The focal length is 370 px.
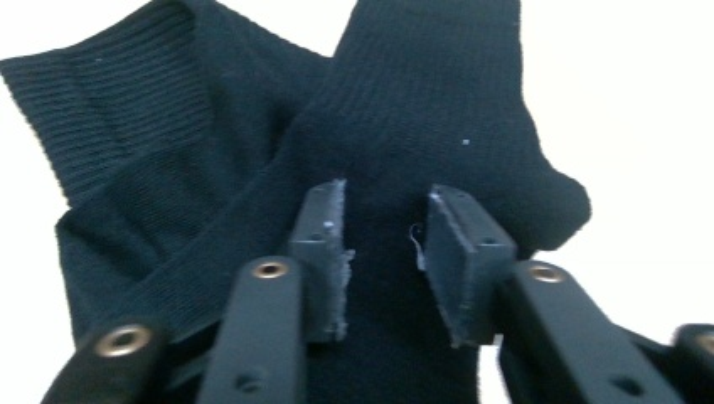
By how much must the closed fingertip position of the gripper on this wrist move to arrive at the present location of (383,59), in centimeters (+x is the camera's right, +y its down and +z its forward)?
(0.0, -5.2, 0.4)

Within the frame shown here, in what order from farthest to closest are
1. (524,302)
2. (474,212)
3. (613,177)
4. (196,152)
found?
1. (613,177)
2. (196,152)
3. (474,212)
4. (524,302)

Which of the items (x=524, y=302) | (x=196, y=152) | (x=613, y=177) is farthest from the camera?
(x=613, y=177)

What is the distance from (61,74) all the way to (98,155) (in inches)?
1.32

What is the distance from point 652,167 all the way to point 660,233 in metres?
0.028

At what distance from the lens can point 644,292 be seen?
3.92 inches

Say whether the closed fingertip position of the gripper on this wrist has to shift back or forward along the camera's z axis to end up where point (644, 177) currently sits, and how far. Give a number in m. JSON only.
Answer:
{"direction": "forward", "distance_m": 0.022}

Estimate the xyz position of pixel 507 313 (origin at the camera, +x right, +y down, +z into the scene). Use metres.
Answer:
(0.027, 0.020, 0.066)

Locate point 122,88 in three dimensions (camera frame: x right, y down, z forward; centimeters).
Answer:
(-7.5, -3.6, 11.6)

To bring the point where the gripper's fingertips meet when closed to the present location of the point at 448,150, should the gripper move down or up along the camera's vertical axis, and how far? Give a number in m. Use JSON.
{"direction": "up", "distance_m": 0.021}

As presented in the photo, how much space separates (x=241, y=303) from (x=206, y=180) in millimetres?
58

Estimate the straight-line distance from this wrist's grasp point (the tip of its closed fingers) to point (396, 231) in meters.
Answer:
0.013

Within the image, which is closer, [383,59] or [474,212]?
[474,212]

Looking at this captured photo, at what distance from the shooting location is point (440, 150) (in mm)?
102

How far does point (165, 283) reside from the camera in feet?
0.291

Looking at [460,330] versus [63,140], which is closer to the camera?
[460,330]

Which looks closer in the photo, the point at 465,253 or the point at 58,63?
the point at 465,253

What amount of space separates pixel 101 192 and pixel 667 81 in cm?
21.8

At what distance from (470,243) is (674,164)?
0.121 m

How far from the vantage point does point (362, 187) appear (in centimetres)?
10.2

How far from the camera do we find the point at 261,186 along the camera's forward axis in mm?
99

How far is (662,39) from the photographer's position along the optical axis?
17.1 cm

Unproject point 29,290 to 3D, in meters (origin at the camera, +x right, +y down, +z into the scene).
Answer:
(-0.090, 0.025, 0.101)

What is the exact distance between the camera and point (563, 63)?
0.520 feet

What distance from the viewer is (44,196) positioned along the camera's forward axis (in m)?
0.103

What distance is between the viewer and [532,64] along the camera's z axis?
156mm

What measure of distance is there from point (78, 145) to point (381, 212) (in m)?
0.087
